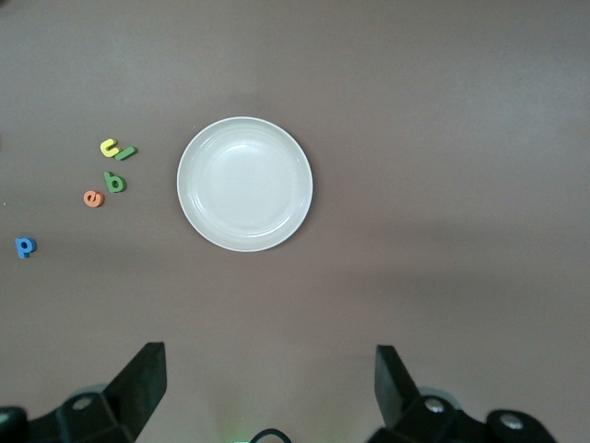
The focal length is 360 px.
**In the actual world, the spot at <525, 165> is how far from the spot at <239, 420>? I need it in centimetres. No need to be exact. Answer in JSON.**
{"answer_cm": 64}

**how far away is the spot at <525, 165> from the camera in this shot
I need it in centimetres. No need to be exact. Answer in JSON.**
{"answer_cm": 53}

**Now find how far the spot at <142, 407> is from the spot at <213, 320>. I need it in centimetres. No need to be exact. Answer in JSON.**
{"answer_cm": 49}

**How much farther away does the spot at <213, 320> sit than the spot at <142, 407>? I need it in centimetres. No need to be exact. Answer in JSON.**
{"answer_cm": 47}

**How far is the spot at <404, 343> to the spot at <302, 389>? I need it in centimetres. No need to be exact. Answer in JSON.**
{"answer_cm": 19}

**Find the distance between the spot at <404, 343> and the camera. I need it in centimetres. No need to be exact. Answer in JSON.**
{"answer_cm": 60}

